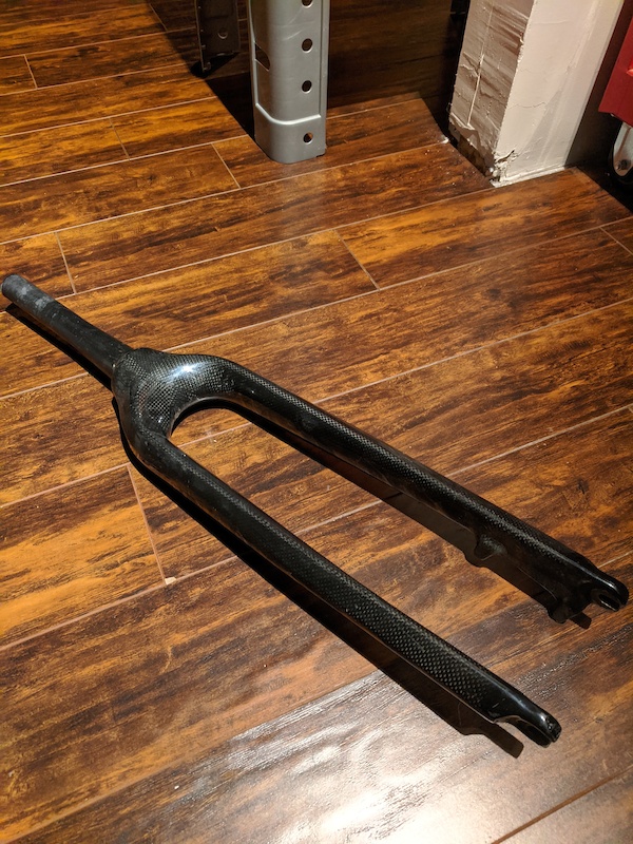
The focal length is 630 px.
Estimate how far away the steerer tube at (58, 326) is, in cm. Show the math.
Edges: (3, 282), (118, 362)
Physical span ≈ 14.8 cm
Span in the image = √((118 − 3)² + (362 − 282)²) = 140 px
Distance from the camera = focal length × physical span / span in the image = 630 × 14.8 / 140 = 66.6 cm
